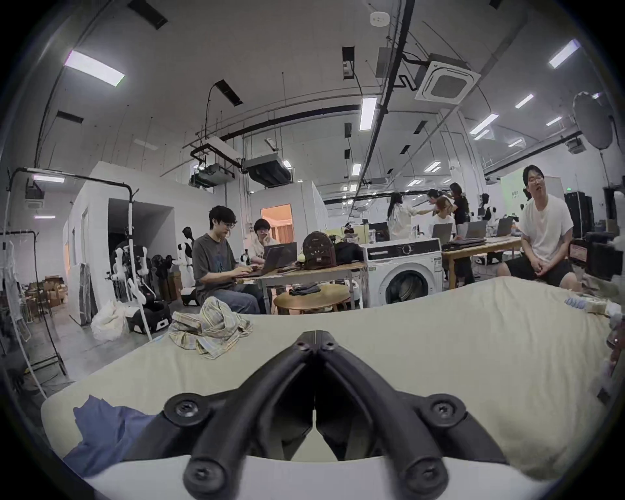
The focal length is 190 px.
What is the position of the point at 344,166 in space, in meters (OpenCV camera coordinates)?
(1.401, -3.709, 7.604)

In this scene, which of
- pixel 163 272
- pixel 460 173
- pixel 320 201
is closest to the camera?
pixel 163 272

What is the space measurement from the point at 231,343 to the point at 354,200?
7817mm

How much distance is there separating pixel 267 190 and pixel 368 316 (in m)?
6.30

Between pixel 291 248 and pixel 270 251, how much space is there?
26.9cm

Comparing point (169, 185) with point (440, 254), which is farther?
point (169, 185)

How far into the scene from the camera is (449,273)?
1.20 m

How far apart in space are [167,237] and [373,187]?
804.8cm

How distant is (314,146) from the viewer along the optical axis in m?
6.94

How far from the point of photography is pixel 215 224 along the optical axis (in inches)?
56.60

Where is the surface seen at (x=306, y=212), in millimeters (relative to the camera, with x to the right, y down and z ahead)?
(-207, -1318, 6242)

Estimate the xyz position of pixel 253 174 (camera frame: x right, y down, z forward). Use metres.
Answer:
(-1.779, -2.276, 5.081)

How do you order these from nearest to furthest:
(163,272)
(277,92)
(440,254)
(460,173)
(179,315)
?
(179,315), (440,254), (163,272), (277,92), (460,173)

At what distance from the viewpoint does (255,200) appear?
627.8 cm

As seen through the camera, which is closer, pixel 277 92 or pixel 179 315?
pixel 179 315

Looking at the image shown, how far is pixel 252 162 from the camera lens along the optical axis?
15.706 ft

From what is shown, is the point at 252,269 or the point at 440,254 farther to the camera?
the point at 252,269

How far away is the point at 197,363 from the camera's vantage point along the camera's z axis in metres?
0.45

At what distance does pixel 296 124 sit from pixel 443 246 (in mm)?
6212

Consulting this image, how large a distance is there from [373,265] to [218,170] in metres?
5.28

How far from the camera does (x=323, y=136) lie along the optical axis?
249.33 inches

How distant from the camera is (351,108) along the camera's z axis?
10.103 ft

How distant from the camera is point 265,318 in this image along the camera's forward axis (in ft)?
2.93
